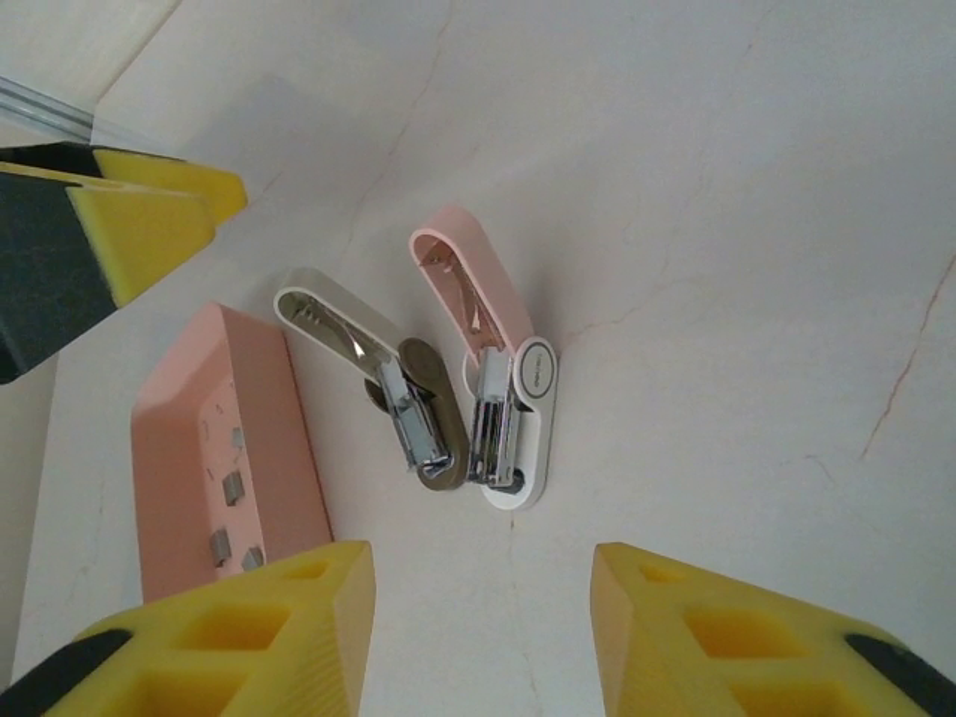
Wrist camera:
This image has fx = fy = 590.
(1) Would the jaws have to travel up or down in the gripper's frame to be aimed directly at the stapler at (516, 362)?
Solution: down
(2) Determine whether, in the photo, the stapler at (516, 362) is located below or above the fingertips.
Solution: above
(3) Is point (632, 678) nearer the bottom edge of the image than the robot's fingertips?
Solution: yes
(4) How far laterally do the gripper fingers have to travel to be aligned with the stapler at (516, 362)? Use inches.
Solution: 0.5in right
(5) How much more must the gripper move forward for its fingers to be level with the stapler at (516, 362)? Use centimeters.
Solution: 11.9cm
